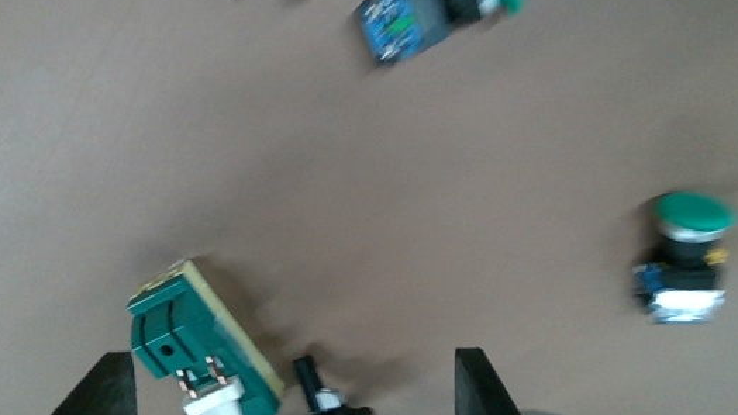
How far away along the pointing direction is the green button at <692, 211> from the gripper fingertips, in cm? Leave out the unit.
14.6
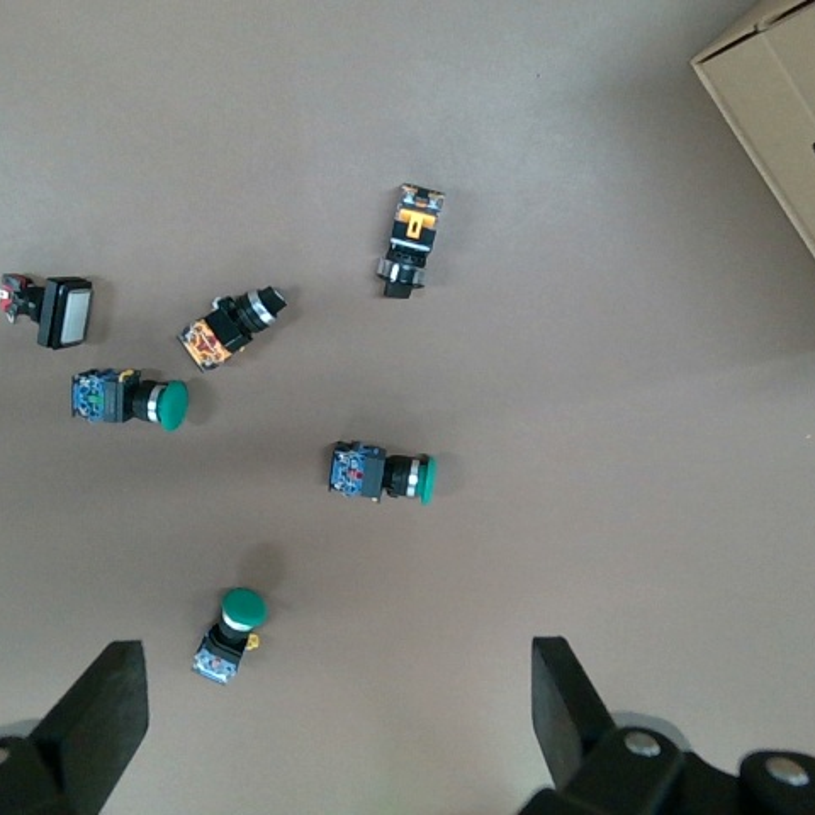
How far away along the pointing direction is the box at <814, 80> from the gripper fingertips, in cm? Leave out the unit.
20.0
